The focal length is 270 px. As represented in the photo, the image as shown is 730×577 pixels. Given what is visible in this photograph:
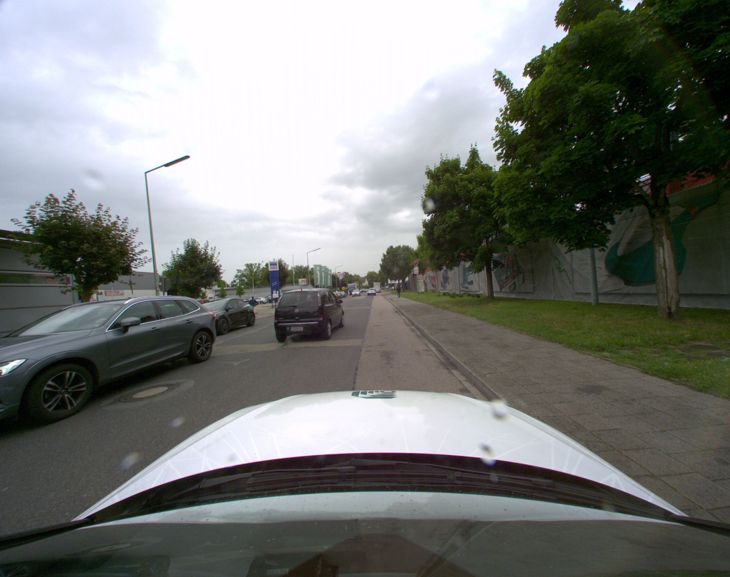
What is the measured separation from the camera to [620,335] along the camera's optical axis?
5.41 m

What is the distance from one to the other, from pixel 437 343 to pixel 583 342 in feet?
9.83

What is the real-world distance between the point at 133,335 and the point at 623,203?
36.1 feet

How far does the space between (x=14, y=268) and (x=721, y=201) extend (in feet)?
85.1

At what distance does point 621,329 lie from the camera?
5896 mm

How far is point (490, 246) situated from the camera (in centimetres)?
1342

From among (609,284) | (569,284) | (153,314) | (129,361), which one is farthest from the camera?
(569,284)

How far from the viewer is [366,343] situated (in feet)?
24.7

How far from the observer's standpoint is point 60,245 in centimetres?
1159

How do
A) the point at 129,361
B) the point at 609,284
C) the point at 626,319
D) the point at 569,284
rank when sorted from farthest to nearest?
the point at 569,284
the point at 609,284
the point at 626,319
the point at 129,361

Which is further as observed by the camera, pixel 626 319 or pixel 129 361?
pixel 626 319

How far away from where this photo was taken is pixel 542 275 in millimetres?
14670

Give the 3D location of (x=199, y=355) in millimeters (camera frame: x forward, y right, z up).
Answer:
(6479, -4045, -1594)

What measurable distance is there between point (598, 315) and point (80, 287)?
67.8 feet

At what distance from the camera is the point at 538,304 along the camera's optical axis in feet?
38.1

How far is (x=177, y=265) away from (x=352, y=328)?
18.1m

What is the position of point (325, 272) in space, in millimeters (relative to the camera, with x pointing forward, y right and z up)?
(56236, -9161, 2999)

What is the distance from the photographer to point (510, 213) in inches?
297

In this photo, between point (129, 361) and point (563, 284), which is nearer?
point (129, 361)

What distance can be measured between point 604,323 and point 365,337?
6.12 metres

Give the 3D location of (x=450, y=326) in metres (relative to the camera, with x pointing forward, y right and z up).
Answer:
(9.11, 2.67, -1.30)

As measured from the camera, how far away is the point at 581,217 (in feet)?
24.2

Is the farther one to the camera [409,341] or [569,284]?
[569,284]
